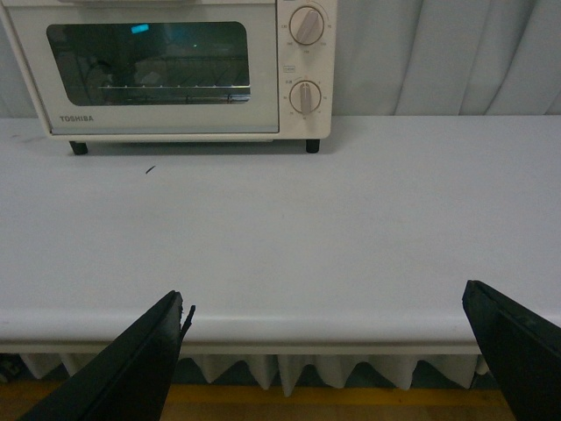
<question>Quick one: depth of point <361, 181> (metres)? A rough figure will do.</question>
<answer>Roughly 0.45 m.</answer>
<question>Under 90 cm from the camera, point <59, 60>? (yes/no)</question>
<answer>Yes</answer>
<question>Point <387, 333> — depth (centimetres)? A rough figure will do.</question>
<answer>About 26 cm.</answer>
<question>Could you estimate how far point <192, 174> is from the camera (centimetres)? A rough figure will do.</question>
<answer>It's roughly 46 cm from the lens.</answer>
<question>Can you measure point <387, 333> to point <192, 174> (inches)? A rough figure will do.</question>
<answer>They're about 12 in apart.</answer>
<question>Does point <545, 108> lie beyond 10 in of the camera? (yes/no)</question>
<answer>Yes</answer>
